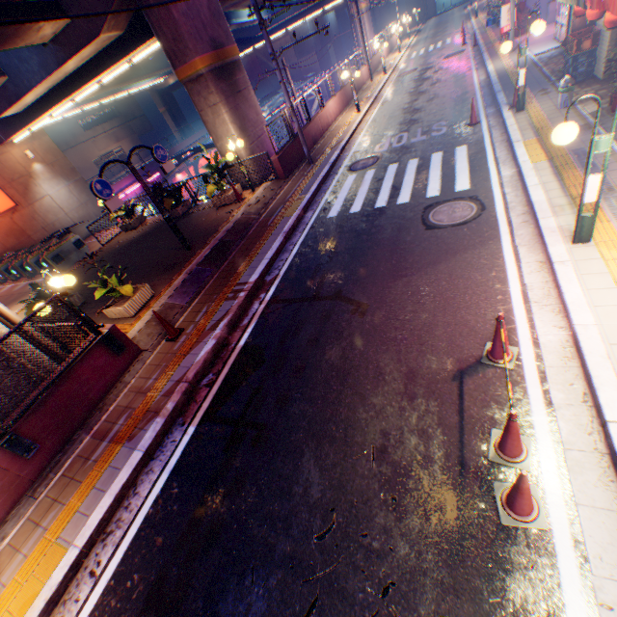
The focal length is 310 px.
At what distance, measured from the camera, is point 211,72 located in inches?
481

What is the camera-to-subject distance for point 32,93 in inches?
567

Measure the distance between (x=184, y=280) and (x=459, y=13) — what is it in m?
58.4

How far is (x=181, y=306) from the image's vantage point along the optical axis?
27.8 ft

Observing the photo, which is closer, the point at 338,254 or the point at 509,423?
the point at 509,423

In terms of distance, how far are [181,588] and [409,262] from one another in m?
6.47

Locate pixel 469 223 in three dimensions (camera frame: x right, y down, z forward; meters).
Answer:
(3.63, -1.92, 6.94)

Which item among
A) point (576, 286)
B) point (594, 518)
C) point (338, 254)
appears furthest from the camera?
point (338, 254)

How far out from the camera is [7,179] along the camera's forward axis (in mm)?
19750

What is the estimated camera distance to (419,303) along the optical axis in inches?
225

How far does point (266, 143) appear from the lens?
1534cm

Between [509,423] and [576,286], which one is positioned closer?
[509,423]

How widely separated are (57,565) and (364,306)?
6.19m

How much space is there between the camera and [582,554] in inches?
109

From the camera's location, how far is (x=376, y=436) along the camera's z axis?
13.8 feet

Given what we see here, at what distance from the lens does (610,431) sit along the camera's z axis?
3.15 meters

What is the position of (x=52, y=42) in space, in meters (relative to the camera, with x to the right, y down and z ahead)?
(-10.27, -10.65, 12.38)

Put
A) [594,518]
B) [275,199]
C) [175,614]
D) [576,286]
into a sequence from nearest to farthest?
1. [594,518]
2. [175,614]
3. [576,286]
4. [275,199]

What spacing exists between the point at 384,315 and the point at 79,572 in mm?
6024

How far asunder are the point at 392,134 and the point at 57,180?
2342 centimetres

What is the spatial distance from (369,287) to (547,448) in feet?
13.0

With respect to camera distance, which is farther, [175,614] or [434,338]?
[434,338]

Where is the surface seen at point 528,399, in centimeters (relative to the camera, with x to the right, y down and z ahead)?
(275, 114, 385)
